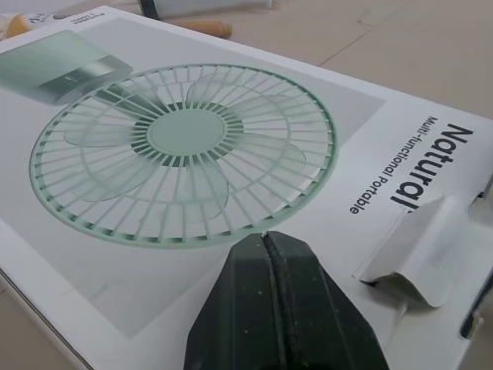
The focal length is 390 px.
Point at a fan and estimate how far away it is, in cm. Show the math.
Location: (202, 154)
Endpoints: (30, 170), (335, 143)
Span in the image = √((335 - 30)² + (170 - 143)²) = 306 px
Actual span ≈ 11.3 cm
Distance = focal length · actual span / span in the image = 390 · 11.3 / 306 = 14.4 cm
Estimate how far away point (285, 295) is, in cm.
7.0
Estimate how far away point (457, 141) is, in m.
0.144
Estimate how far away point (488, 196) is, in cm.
12.3
